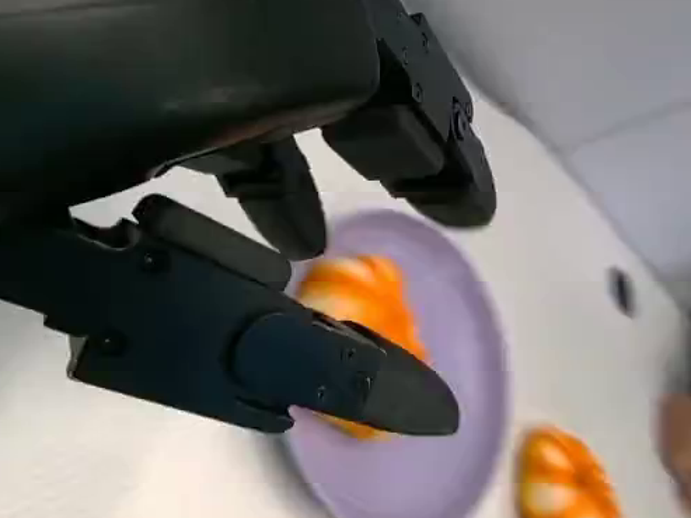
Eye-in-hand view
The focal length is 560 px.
what depth is the spot at pixel <632, 167> at
Give it in m. Tell me briefly.
Depth: 0.594 metres.
Does the spot at pixel <499, 289> fall at a range of less than 0.2 metres from the camera?
No.
Estimate depth: the spot at pixel <552, 293>. Give it in m. Answer in a sentence.
That's 0.527 metres.
What is the true 3D distance from the spot at pixel <656, 11> to the spot at pixel <632, 167>? Give it in m. Tell me briefly.
About 0.192 metres apart.
Need depth of the spot at pixel <360, 308> from the camera. Give it in m. Tell me briefly.
Somewhere near 0.302 metres.
